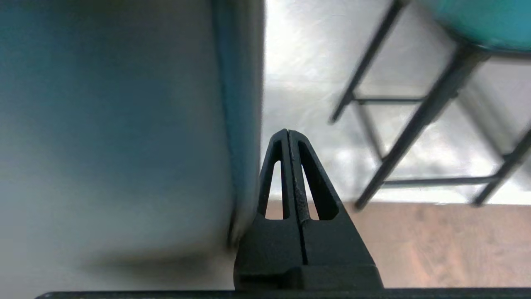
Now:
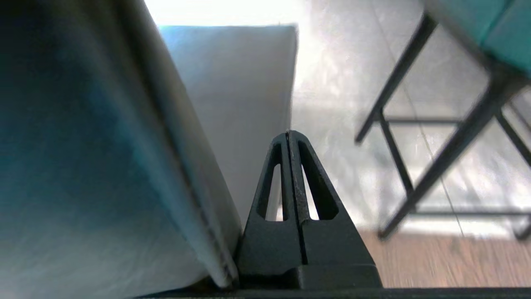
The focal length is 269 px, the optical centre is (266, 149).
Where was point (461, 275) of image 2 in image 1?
[427, 239]
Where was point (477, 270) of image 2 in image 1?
[440, 234]
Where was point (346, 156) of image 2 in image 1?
[321, 136]
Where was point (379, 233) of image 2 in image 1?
[354, 204]
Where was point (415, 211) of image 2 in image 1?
[385, 182]
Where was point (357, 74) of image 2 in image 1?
[331, 58]
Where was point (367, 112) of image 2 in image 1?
[342, 93]
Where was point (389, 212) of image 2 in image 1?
[363, 186]
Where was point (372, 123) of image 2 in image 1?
[346, 104]
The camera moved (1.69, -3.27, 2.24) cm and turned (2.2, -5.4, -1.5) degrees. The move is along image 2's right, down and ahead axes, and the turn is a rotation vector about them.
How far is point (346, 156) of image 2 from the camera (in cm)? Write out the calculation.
In image 1: (321, 136)
Lens distortion: small
Corrected for the turn = (321, 136) rotated by (-2.2, 5.4, 1.5) degrees = (348, 148)
Shift in y = 148 − 156 = -8 px, too small to triangulate
Depth ≈ 99.8 cm
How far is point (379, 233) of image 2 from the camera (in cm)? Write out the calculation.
In image 1: (354, 204)
Lens distortion: small
Corrected for the turn = (354, 204) rotated by (-2.2, 5.4, 1.5) degrees = (382, 220)
Shift in y = 220 − 233 = -13 px
Pixels from centre = 220 − 149 = 71 px
Depth = (focal length × move down − pixels from centre × move ahead) / shift = (269 × (-3.27) − 71 × 2.24) / (-13) = (-879.63 − 159.04) / (-13) = -1038.67 / (-13) = 79.9 cm
